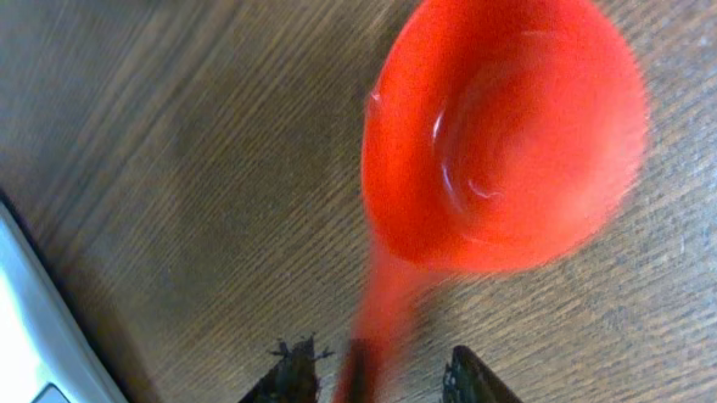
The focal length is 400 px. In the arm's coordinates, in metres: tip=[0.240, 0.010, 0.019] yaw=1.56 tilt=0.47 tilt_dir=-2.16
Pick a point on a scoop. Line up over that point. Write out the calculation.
Scoop: at (504, 140)
Where the gripper would land: (423, 316)
Error right in the picture ≈ 0.022 m
Error up in the picture ≈ 0.053 m
Picture right, in the arm's axes = (cos(yaw), sin(yaw)) = (cos(1.56), sin(1.56)) = (0.011, 1.000)
Picture up, in the arm's axes = (-sin(yaw), cos(yaw)) = (-1.000, 0.011)
Move = error right × picture right + error up × picture up = 0.022 × (0.011, 1.000) + 0.053 × (-1.000, 0.011) = (-0.053, 0.023) m
Goal = tip + move = (0.240, 0.010) + (-0.053, 0.023) = (0.187, 0.033) m
Distance to move = √((-0.053)² + 0.023²) = 0.058 m
Lined up before the move (within 0.02 m)? 0.058 ≥ 0.02, so no
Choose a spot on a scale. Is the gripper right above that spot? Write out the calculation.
Scale: at (63, 402)
Where the gripper would land: (423, 316)
Error right in the picture ≈ -0.161 m
Error up in the picture ≈ -0.062 m
Picture right, in the arm's axes = (cos(yaw), sin(yaw)) = (cos(1.56), sin(1.56)) = (0.011, 1.000)
Picture up, in the arm's axes = (-sin(yaw), cos(yaw)) = (-1.000, 0.011)
Move = error right × picture right + error up × picture up = -0.161 × (0.011, 1.000) + (-0.062) × (-1.000, 0.011) = (0.060, -0.162) m
Goal = tip + move = (0.240, 0.010) + (0.060, -0.162) = (0.300, -0.152) m
Distance to move = √(0.060² + (-0.162)²) = 0.173 m
Lined up (within 0.02 m)? 0.173 ≥ 0.02, so no
